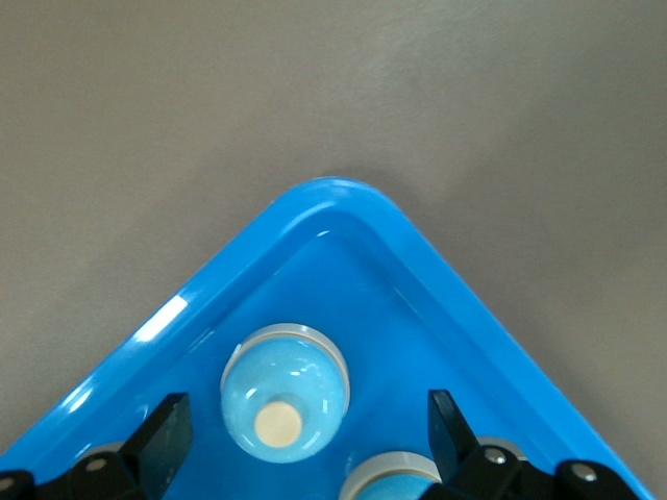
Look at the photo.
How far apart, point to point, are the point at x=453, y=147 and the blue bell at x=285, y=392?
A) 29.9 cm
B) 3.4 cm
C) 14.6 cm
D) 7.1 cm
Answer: C
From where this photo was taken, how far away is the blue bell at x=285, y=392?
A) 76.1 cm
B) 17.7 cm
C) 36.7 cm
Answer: B
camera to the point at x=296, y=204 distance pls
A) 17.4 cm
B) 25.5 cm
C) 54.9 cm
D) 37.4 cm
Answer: A
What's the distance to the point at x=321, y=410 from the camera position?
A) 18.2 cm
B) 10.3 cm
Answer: A
